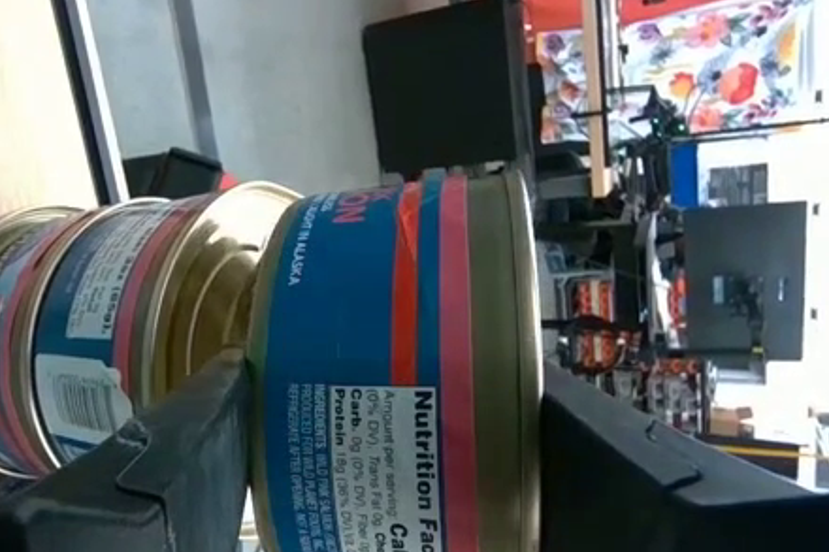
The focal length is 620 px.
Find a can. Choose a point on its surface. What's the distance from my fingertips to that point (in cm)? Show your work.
Where the fingertips would meet: pixel (383, 375), depth ~ 10.9 cm
Can: pixel (153, 264), depth ~ 12.7 cm
Forward = object depth - fingertip depth = 12.7 - 10.9 = 1.8 cm
Right of the fingertips ~ -4.6 cm
Down from the fingertips ~ -2.0 cm
Total distance = sqrt(forward**2 + right**2 + down**2) = sqrt(1.8**2 + (-4.6)**2 + (-2.0)**2) = 5.3 cm
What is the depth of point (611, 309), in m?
3.024
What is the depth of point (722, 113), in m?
3.725
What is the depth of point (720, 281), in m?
2.613
